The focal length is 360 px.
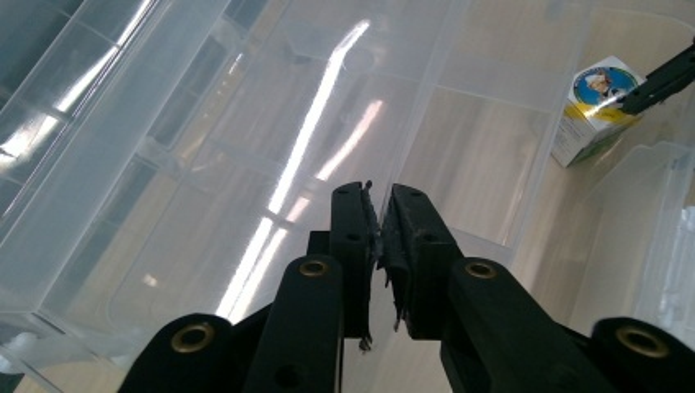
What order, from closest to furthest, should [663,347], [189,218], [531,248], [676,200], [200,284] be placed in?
[663,347] → [676,200] → [531,248] → [200,284] → [189,218]

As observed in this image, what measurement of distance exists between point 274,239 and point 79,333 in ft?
0.620

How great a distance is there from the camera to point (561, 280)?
0.267 metres

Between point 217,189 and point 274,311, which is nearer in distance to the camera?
point 274,311

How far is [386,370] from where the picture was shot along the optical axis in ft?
0.895

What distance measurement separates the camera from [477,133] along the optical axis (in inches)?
12.74

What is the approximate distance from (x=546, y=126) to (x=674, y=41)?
135 mm

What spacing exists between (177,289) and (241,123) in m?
0.164

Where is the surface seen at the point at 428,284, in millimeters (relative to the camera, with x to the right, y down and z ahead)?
(18, 19, 79)

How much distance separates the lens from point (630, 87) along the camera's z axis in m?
0.236

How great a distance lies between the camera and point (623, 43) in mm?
321

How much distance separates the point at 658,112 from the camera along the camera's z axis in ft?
0.927

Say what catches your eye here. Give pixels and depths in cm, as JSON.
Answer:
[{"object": "small carton", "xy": [594, 105], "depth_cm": 23.7}]

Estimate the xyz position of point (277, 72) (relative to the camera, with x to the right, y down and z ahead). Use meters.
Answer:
(-0.072, -0.127, 0.363)

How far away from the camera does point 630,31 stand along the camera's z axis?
0.323 metres

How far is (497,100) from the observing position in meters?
0.329

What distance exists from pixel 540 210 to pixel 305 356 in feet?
0.941

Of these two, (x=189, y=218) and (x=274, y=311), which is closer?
(x=274, y=311)
